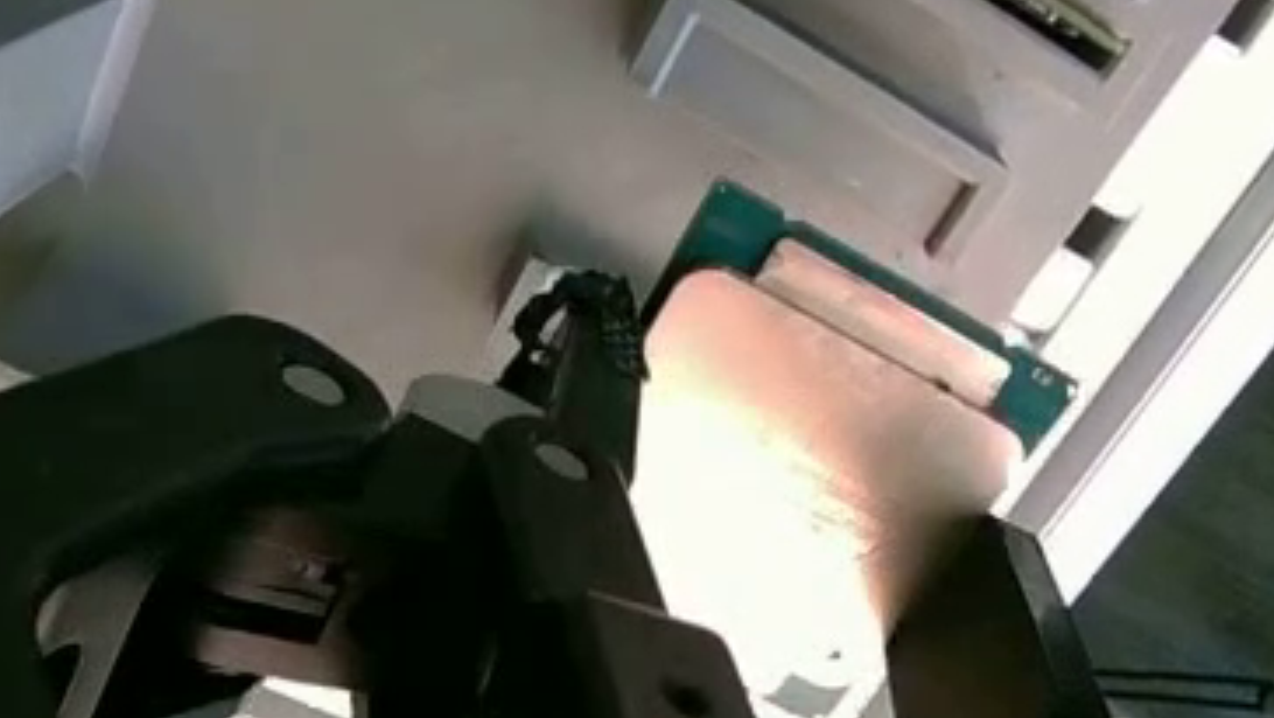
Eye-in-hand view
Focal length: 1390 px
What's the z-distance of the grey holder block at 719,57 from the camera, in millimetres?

200 mm.

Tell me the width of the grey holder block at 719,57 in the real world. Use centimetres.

1.6 cm

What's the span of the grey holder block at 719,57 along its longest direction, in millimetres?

57 mm.

